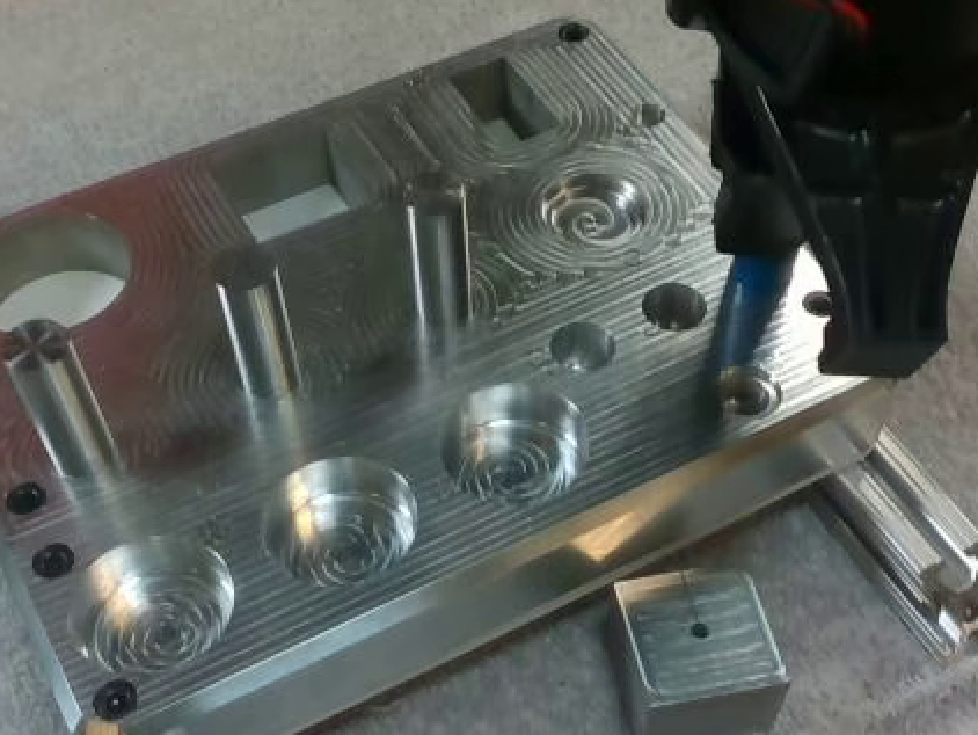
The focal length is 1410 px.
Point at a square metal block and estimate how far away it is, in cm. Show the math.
Position in the image: (703, 673)
Edge pixels: (622, 667), (775, 642)
Apparent size = √((775 - 622)² + (667 - 642)²) = 155 px
Physical size ≈ 4.2 cm
Depth = focal length × physical size / apparent size = 1410 × 4.2 / 155 = 38.2 cm
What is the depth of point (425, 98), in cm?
46.0
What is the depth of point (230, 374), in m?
0.397
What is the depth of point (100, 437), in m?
0.372
